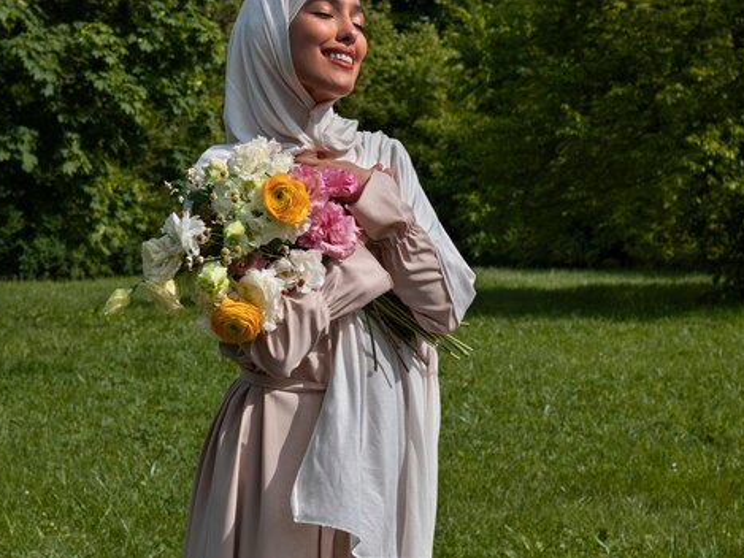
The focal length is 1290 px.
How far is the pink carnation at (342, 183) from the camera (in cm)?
303.3
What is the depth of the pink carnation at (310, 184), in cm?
296.7
